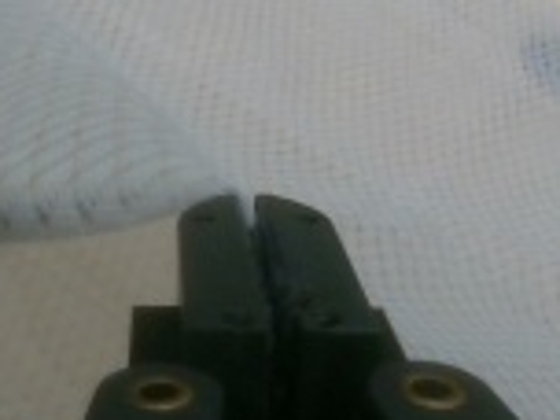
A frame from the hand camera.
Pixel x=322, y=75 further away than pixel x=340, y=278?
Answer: yep
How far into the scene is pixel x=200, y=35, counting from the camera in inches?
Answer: 12.9
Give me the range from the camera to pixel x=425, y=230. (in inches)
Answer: 11.6
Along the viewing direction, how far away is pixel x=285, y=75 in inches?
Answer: 12.9
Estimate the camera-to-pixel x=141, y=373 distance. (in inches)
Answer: 2.9
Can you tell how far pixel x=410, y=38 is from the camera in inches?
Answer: 14.3
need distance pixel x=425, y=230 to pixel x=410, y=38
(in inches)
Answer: 4.2
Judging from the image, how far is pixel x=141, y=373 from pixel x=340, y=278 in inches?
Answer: 1.1
